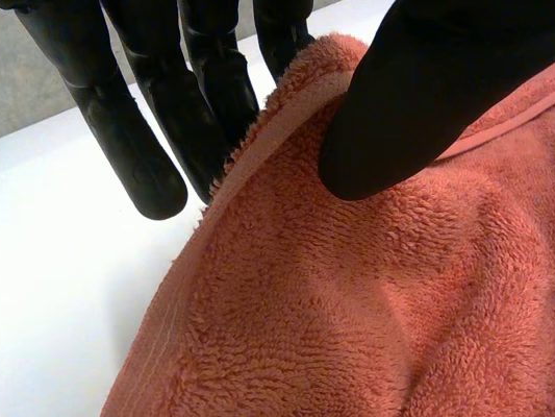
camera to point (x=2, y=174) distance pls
Looks like 45.1 cm.
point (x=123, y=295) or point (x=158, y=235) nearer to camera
Going with point (x=123, y=295).
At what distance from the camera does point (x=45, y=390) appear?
I'd estimate 22.4 cm.
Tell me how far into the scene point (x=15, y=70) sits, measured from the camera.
About 55.6 cm from the camera.
